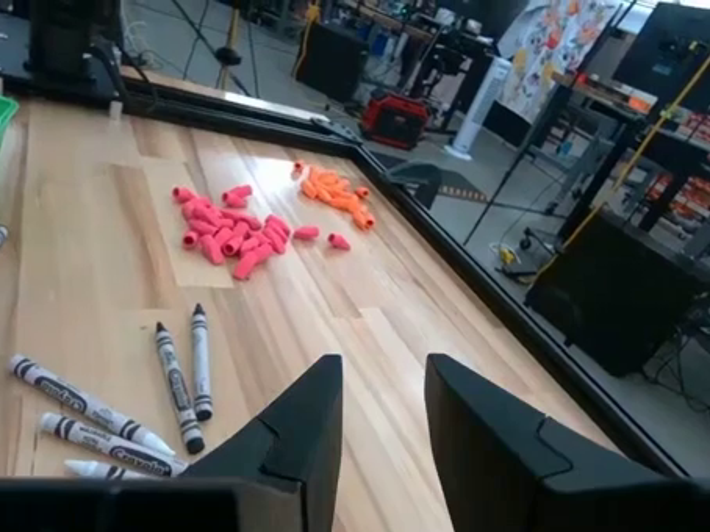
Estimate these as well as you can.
Q1. Would the gripper have to move left or right to meet the silvery crayon seen at 158,460?
A: right B: left
A1. B

Q2. How far ahead of the fingertips is the silvery-grey crayon seen at 78,399, measured along the gripper's pointing direction?
A: 10.7 centimeters B: 7.5 centimeters
A2. A

Q3. Compute the distance along the gripper's forward axis from the finger tips to the silvery crayon seen at 158,460.
A: 35.1 centimeters B: 69.8 centimeters C: 17.7 centimeters D: 8.9 centimeters
A3. D

